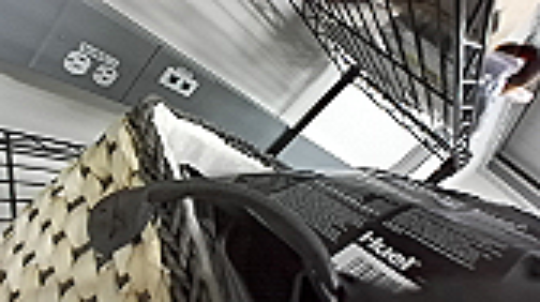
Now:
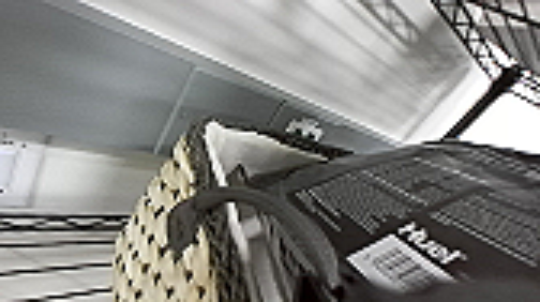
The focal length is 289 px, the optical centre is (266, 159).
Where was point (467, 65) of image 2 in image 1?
[327, 58]
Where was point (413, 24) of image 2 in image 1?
[278, 10]
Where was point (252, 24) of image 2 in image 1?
out of view
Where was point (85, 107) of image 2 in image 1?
out of view
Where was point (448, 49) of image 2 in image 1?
[310, 41]
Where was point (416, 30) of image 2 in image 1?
[281, 17]
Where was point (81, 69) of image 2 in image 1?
out of view
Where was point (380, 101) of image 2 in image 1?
[256, 72]
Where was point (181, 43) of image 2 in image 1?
out of view
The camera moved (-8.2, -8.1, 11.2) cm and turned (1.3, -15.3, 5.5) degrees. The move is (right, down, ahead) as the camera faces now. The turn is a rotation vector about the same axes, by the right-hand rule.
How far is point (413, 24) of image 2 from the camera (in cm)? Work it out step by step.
Same point in image 1: (278, 10)
Lens distortion: small
Corrected for the turn = (278, 10) rotated by (-1.3, 15.3, -5.5) degrees = (342, 8)
Parallax in x = 342 - 413 = -71 px
Pixels from centre = 342 - 266 = 76 px
Depth = (focal length * move right - pixels from centre * move ahead) / parallax = (289 * (-8.2) - 76 * 11.2) / (-71) = (-2369.8 - 851.2) / (-71) = -3221 / (-71) = 45.4 cm
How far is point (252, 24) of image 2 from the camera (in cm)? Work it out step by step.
Same point in image 1: out of view, so can't triangulate
Depth: about 34.5 cm
